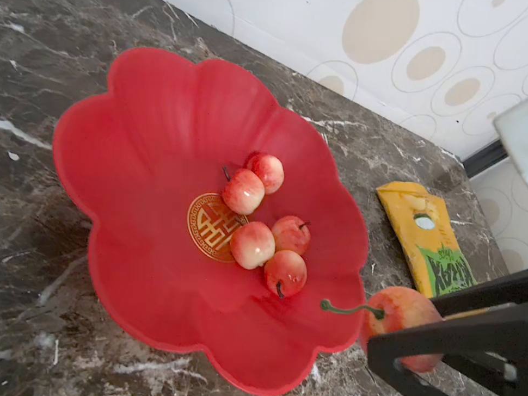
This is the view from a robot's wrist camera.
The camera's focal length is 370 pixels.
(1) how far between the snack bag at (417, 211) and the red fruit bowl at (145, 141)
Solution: 0.367 meters
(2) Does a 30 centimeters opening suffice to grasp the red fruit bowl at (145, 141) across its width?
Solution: yes
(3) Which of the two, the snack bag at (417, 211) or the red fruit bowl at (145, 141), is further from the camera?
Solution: the snack bag
